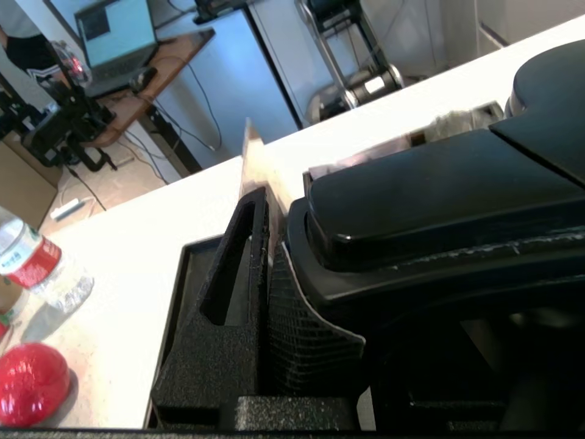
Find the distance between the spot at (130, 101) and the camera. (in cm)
The camera is 109.8 cm from the spot at (130, 101).
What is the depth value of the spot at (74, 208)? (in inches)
I'd estimate 99.2 in.
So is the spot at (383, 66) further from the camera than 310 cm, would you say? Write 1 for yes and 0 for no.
0
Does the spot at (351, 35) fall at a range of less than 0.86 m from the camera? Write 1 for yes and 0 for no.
0
